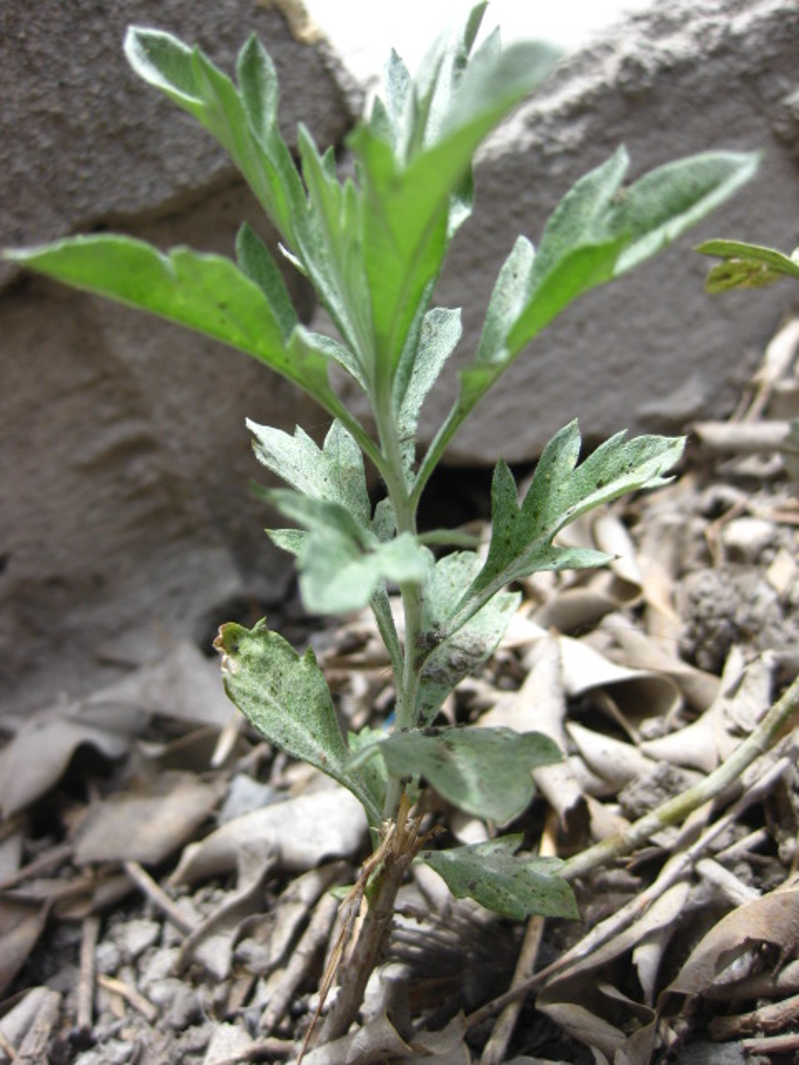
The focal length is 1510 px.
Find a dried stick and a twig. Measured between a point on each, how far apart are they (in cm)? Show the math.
Dried stick: pixel (377, 917), depth ≈ 25.3 cm
Twig: pixel (636, 902), depth ≈ 27.3 cm
Offset in the image plane ≈ 4.7 cm
Depth offset = 27.3 - 25.3 = 2.0 cm
Total distance = sqrt(offset in the image plane^2 + depth offset^2) = sqrt(4.7^2 + 2.0^2) = 5.1 cm
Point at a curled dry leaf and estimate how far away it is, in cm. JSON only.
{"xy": [282, 836], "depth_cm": 31.5}
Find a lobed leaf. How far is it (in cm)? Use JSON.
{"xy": [430, 168], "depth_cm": 19.0}
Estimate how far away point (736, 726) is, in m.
0.303
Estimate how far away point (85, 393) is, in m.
0.378
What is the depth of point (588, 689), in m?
0.325
